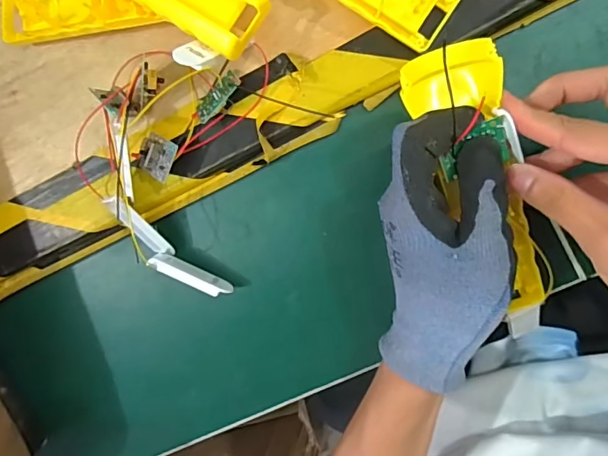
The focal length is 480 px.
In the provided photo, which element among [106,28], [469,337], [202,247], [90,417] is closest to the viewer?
[469,337]

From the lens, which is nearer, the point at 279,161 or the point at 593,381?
the point at 279,161

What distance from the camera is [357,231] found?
0.328 m

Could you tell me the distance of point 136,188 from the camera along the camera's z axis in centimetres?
32.9

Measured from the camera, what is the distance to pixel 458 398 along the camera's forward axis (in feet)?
1.324

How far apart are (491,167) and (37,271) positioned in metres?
0.326

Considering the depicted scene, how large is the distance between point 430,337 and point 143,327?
20.9 cm

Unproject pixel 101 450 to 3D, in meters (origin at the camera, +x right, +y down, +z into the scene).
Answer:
(-0.152, 0.165, 0.382)

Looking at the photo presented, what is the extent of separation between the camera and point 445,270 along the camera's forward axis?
24.2cm

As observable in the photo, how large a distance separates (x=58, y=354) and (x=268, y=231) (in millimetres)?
195

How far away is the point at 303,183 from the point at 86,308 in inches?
7.41

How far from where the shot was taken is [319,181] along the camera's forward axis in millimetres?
324

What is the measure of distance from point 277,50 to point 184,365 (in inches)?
9.07

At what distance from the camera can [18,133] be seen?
1.127 feet

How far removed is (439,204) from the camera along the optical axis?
24.9cm

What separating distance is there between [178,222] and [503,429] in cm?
28.5

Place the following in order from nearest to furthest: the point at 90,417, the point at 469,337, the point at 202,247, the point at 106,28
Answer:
the point at 469,337 → the point at 106,28 → the point at 202,247 → the point at 90,417

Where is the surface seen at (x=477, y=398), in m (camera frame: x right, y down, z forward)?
(0.138, 0.133, 0.394)

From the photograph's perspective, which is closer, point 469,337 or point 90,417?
point 469,337

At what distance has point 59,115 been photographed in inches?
13.23

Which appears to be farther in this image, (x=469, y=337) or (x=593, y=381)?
(x=593, y=381)

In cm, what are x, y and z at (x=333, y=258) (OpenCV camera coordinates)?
(2.0, 1.9, 33.2)

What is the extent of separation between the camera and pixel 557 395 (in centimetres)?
36.7
